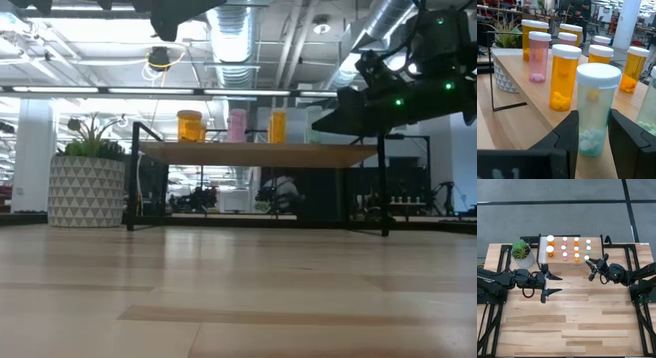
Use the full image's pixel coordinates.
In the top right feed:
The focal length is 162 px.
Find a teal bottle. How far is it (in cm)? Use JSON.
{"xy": [596, 107], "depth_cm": 9.9}
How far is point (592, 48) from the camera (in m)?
0.214
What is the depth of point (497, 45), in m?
0.439
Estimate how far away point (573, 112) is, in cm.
10.0
